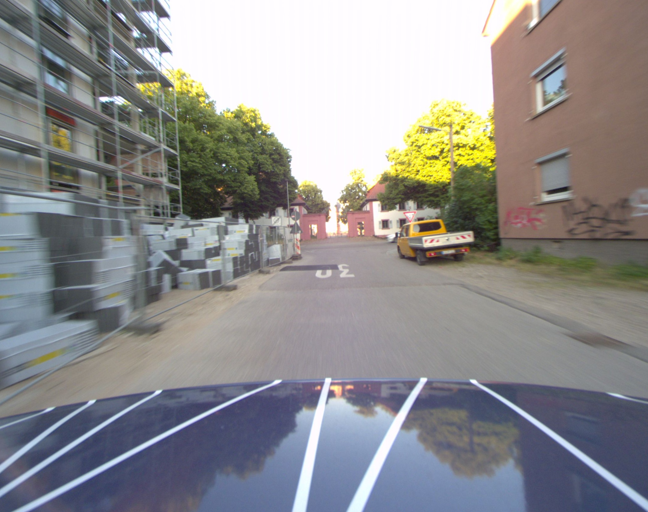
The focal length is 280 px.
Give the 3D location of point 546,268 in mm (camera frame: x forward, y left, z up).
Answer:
(8569, -6803, -356)

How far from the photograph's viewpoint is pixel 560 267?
26.7 ft

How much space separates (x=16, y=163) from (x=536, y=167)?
16679 millimetres

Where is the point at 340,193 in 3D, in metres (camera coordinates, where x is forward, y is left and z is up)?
(65.97, -3.99, 14.98)

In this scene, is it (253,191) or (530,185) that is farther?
(253,191)

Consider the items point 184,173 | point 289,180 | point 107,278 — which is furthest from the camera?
point 289,180

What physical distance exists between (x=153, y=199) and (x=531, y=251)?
722 inches

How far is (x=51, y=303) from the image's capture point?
4479 mm

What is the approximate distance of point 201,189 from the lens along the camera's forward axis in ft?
82.6

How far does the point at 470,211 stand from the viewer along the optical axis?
1251cm

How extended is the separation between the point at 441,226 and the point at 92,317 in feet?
41.9

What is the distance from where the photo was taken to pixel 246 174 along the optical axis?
93.1 feet

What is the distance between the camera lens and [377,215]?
47.9 metres

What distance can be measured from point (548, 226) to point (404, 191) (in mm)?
27946

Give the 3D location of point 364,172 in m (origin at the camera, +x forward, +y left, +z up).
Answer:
(65.92, -9.65, 19.87)

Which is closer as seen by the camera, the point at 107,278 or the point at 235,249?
the point at 107,278

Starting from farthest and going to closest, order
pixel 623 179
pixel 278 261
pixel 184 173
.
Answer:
pixel 184 173 > pixel 278 261 > pixel 623 179

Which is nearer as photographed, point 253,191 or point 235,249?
point 235,249

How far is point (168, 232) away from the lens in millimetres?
13870

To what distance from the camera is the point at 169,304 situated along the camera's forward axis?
7593 millimetres

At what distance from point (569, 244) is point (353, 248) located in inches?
766

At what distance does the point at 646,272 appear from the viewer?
5970 millimetres

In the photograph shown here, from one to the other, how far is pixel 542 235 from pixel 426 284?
4088mm
